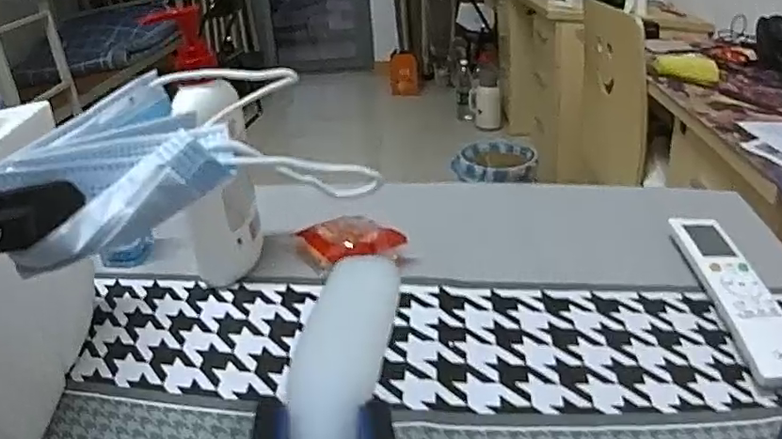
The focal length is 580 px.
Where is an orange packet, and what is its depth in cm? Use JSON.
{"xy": [351, 238], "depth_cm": 41.0}
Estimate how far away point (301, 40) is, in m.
3.852
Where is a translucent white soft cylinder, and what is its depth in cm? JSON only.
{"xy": [340, 382], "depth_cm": 12.3}
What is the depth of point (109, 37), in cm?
307.0
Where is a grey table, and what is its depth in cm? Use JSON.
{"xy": [509, 231], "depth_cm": 44.4}
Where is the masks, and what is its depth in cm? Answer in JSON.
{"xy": [123, 184], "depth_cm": 17.5}
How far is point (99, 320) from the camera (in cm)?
40.2
